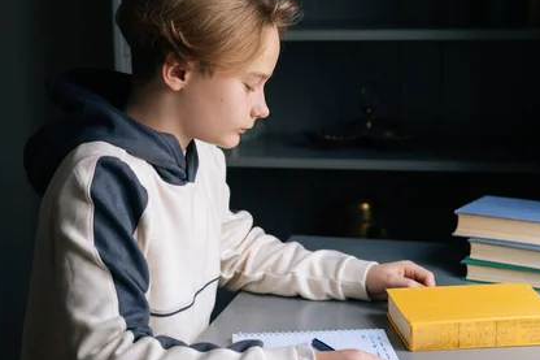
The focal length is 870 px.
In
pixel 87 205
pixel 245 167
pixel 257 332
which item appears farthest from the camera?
pixel 245 167

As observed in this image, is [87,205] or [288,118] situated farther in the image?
[288,118]

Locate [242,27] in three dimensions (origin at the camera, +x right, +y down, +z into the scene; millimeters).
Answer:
(-39, -215, 1231)

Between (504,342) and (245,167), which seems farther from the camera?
(245,167)

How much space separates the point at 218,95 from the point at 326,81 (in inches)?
49.2

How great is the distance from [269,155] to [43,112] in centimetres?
76

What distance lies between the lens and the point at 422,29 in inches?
83.8

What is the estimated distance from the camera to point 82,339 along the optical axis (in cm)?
108

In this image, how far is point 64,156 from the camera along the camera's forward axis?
1223 mm

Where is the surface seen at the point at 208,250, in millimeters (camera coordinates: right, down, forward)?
(-101, 114, 1427)

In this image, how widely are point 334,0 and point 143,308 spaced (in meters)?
1.50

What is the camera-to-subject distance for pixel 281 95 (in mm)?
2515

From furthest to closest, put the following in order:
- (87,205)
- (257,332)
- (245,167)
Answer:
(245,167) > (257,332) > (87,205)

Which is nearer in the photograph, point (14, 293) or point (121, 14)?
point (121, 14)

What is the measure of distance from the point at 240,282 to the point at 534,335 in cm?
52

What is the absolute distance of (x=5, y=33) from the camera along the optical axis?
2.54 meters

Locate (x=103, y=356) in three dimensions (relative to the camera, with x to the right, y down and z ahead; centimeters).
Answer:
(-20, 21, 106)

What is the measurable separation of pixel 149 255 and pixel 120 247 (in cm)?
12

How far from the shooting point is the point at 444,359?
3.91 feet

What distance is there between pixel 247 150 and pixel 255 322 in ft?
3.21

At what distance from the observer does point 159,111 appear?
131 centimetres

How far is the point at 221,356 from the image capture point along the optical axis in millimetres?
1064

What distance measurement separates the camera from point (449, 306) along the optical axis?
4.22 ft
